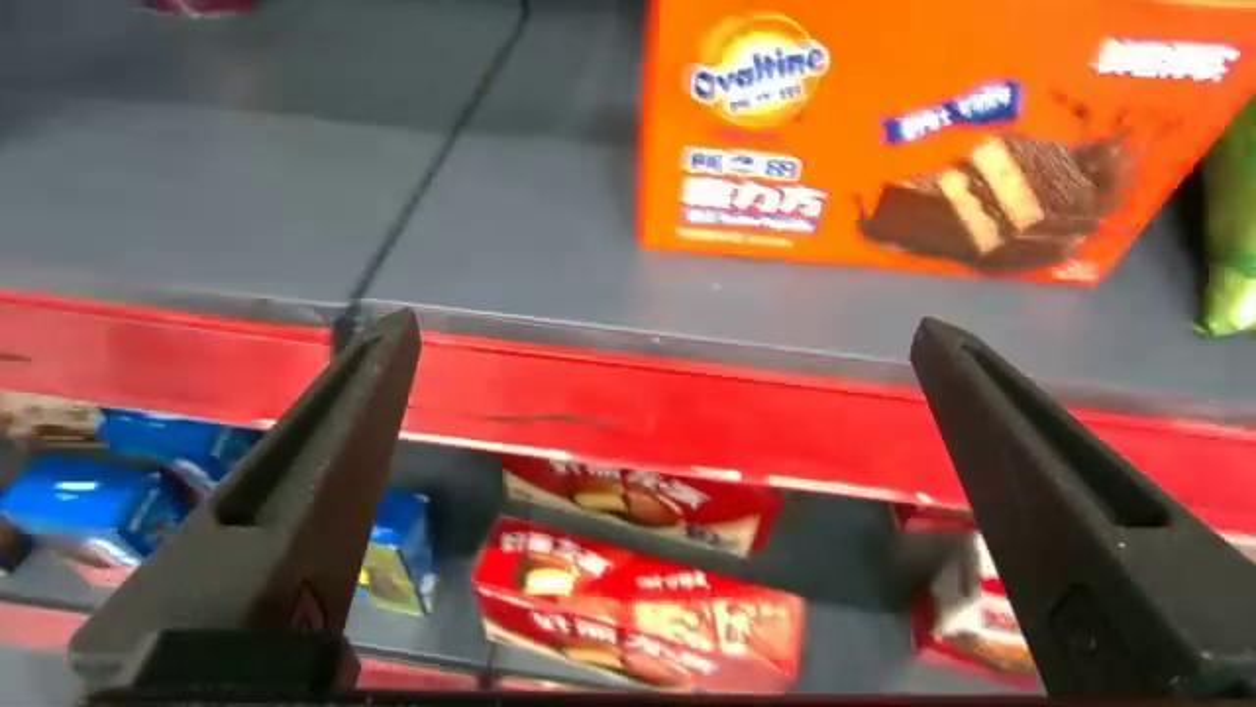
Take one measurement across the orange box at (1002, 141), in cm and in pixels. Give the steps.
Actual size: about 17.7 cm
Opposite edges: (642, 141), (1209, 141)
Apparent size = 1209 - 642 = 567 px
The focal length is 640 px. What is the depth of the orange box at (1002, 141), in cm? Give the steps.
Depth = focal length * actual size / apparent size = 640 * 17.7 / 567 = 20.0 cm
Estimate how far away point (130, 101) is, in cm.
31.6
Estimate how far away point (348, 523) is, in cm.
8.9
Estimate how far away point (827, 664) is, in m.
0.547
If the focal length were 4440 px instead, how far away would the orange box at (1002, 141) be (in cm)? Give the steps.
Depth = focal length * actual size / apparent size = 4440 * 17.7 / 567 = 138.6 cm
